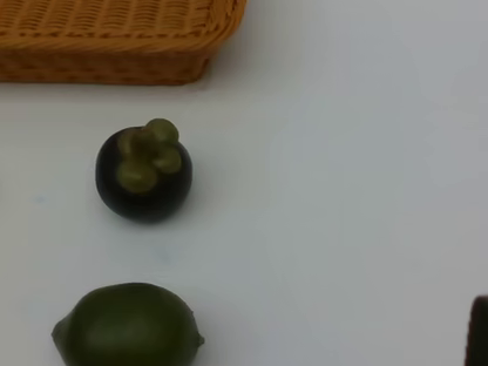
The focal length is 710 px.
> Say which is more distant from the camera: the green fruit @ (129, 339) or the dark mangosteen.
the dark mangosteen
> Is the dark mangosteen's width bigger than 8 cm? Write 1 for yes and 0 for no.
0
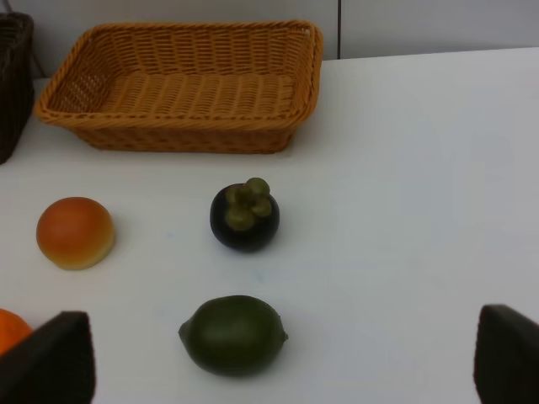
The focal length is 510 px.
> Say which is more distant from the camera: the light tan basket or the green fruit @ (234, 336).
the light tan basket
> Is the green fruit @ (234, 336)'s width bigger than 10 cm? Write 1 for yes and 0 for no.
0
